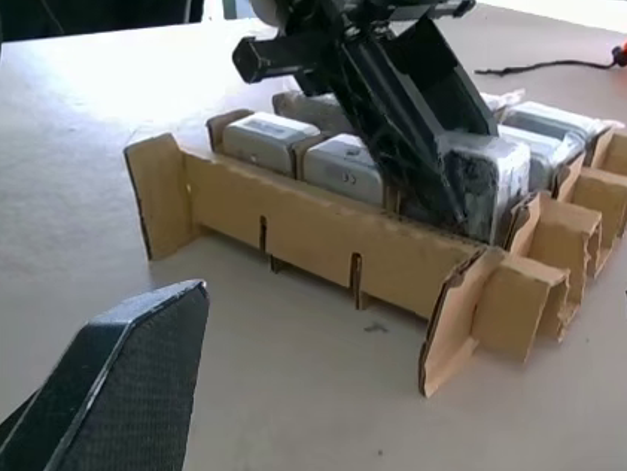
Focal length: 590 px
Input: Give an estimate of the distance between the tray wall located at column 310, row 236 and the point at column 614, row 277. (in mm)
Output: 134mm
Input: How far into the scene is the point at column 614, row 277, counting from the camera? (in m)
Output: 0.245m
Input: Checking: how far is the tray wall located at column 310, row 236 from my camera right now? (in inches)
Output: 8.9in
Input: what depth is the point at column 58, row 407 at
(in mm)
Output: 64mm
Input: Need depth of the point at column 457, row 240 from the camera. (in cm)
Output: 19.4cm
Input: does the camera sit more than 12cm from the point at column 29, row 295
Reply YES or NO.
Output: YES
